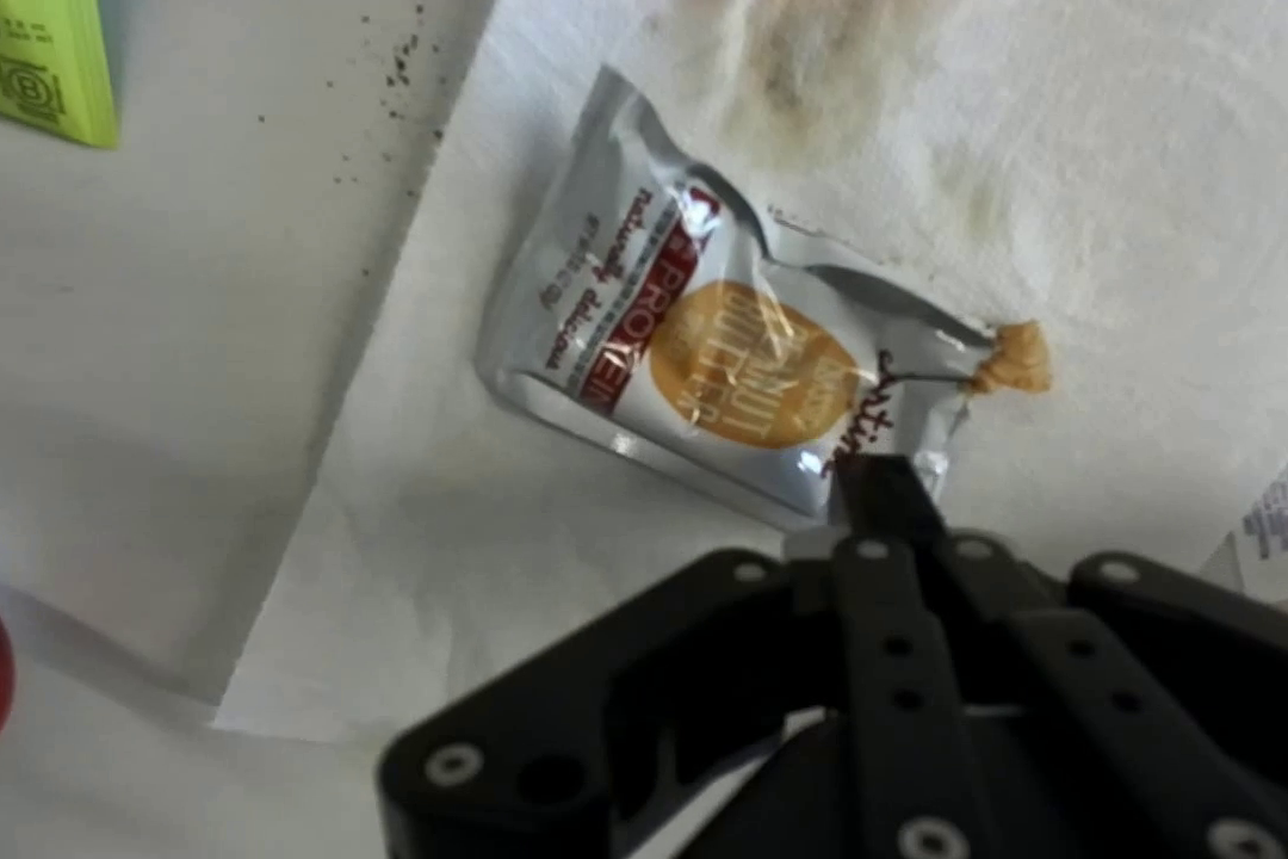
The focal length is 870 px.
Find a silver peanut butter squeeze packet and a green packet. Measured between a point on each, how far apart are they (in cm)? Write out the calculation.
Silver peanut butter squeeze packet: at (700, 335), depth: about 17.8 cm
Green packet: at (22, 45), depth: about 17.1 cm
Difference in the image plane: about 14.4 cm
Depth difference = 17.8 - 17.1 = 0.7 cm
Straight-line distance = sqrt(difference in the image plane^2 + depth difference^2) = sqrt(14.4^2 + 0.7^2) = 14.4 cm
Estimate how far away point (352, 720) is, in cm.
22.4
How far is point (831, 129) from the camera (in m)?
0.170
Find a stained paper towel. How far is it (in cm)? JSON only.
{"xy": [1162, 174], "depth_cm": 16.8}
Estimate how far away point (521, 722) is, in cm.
9.3
